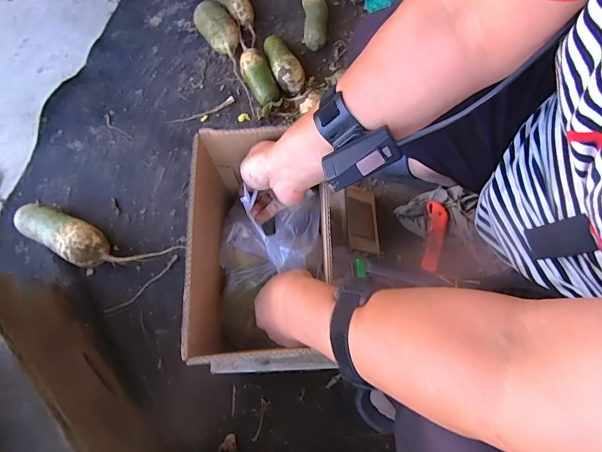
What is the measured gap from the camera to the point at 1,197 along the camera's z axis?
0.866 metres

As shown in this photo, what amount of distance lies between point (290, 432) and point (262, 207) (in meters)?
0.425

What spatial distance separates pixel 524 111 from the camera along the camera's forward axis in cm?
40.4

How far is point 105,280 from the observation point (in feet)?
2.573

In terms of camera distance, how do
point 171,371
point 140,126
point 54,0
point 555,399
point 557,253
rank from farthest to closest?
point 54,0, point 140,126, point 171,371, point 557,253, point 555,399

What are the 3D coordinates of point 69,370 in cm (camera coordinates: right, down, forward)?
(-35.4, 22.2, 61.0)

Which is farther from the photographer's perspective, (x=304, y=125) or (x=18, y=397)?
(x=18, y=397)

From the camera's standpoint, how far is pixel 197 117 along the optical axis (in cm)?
89.5

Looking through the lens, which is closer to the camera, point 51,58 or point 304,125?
point 304,125

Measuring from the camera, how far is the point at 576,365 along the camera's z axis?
16.7 centimetres

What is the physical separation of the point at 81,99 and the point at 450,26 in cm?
86.7

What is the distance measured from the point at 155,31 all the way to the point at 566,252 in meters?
1.022

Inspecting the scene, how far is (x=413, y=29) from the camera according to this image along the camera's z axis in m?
0.305

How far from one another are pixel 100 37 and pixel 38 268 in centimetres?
57.5

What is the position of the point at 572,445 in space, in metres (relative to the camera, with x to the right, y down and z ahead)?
(0.126, 0.102, 0.165)

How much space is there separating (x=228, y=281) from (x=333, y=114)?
0.265 m

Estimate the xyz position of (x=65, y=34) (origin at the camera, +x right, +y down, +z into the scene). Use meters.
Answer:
(-0.585, -0.477, 0.991)

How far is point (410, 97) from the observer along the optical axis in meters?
0.324

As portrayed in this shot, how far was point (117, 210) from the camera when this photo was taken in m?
0.828

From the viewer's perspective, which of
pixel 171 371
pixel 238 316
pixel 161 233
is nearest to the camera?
pixel 238 316

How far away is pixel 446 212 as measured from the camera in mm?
733

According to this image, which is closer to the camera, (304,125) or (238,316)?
(304,125)

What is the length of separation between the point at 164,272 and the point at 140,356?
15.9 centimetres
